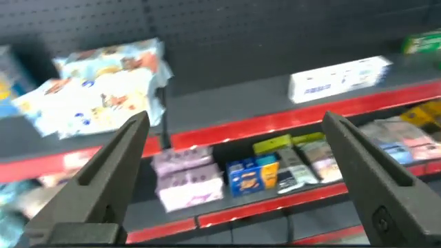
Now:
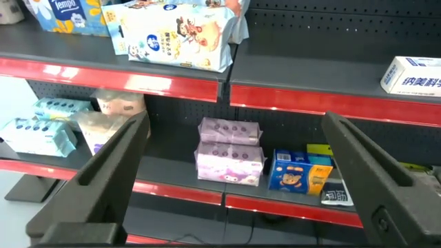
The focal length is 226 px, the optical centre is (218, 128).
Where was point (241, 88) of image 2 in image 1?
[179, 135]
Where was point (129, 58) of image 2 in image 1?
[60, 138]
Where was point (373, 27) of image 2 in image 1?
[273, 39]
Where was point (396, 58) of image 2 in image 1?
[292, 77]
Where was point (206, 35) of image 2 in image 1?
[132, 101]
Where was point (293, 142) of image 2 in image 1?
[241, 144]
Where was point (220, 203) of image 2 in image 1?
[194, 226]
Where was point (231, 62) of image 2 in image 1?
[163, 110]
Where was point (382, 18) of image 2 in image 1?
[275, 28]
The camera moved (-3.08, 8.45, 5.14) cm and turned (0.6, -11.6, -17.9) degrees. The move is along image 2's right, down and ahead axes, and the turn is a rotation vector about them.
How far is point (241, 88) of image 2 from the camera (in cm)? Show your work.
Same point in image 1: (179, 135)
Lens distortion: small
Without the rotation = (179, 135) rotated by (-0.6, 11.6, 17.9) degrees = (224, 132)
Parallax in y = 132 - 88 = 44 px
Pixels from centre = 132 - 128 = 4 px
Depth = (focal length · move down - pixels from centre · move ahead) / parallax = (226 · 8.45 - 4 · 5.14) / 44 = (1909.7 - 20.56) / 44 = 1889.14 / 44 = 42.9 cm
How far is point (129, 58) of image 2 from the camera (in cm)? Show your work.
Same point in image 1: (60, 138)
Lens distortion: small
Without the rotation = (60, 138) rotated by (-0.6, 11.6, 17.9) degrees = (123, 102)
Parallax in y = 102 - 58 = 44 px
Pixels from centre = 102 - 128 = -26 px
Depth = (focal length · move down - pixels from centre · move ahead) / parallax = (226 · 8.45 - (-26) · 5.14) / 44 = (1909.7 - (-133.64)) / 44 = 2043.34 / 44 = 46.4 cm
